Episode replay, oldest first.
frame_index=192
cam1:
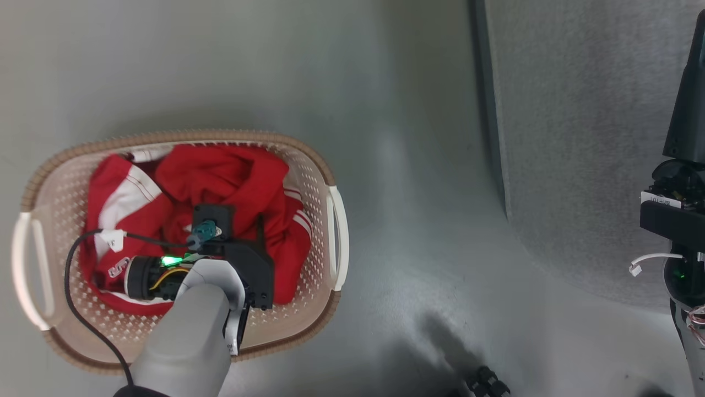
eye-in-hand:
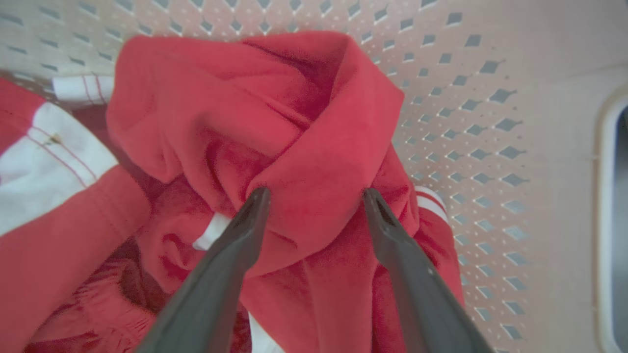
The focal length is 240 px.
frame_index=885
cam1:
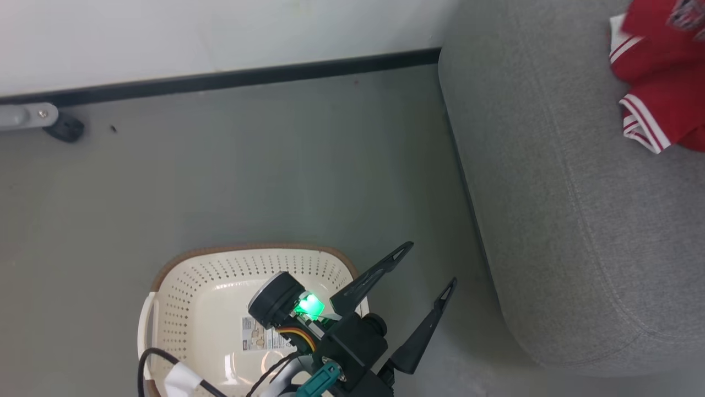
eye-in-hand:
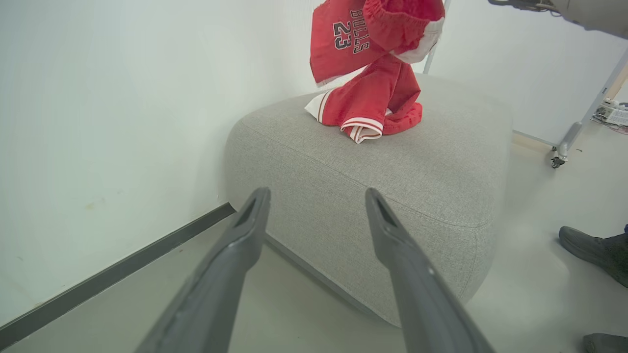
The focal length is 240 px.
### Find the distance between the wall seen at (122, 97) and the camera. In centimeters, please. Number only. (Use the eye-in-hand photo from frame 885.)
39

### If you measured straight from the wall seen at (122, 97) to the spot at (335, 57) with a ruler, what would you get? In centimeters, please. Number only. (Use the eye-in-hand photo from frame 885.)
37

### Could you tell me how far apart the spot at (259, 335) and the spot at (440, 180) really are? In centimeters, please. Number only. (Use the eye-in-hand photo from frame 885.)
46

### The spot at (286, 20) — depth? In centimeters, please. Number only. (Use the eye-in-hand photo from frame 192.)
13

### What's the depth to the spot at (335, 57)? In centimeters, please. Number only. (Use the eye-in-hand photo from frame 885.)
37

